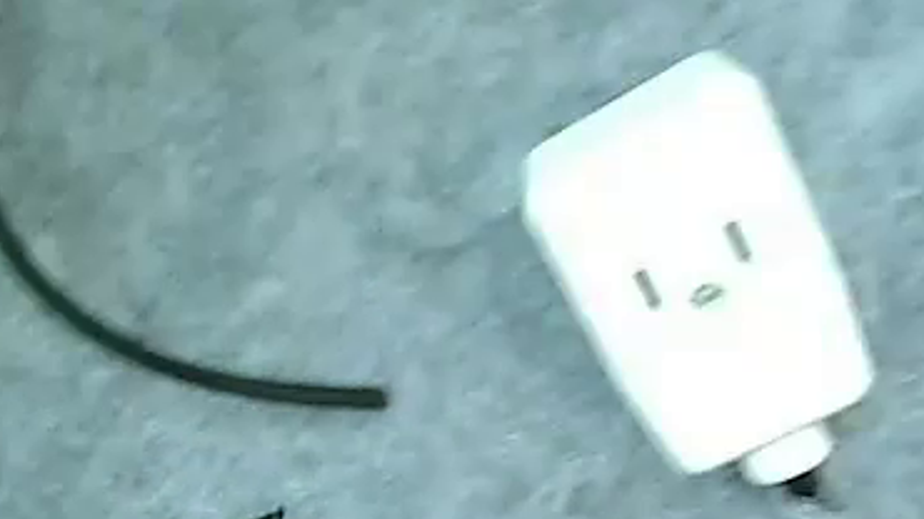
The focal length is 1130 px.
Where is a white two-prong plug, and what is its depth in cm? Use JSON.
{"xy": [673, 218], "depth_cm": 14.2}
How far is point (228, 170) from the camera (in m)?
0.169
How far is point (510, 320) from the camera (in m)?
0.170
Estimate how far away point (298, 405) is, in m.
0.179
